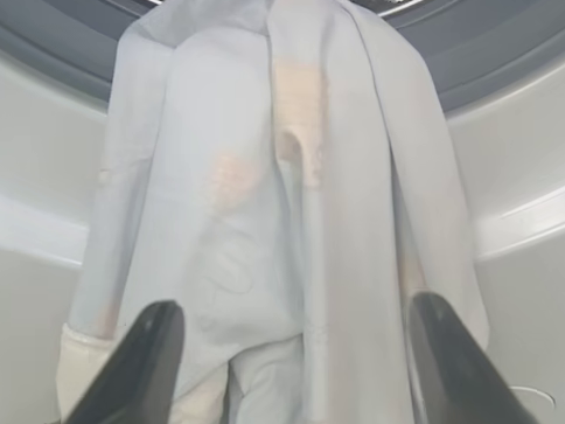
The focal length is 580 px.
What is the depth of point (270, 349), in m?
0.231
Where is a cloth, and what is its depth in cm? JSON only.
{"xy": [279, 219], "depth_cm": 20.8}
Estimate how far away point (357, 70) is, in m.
0.210
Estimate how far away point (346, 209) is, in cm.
21.8
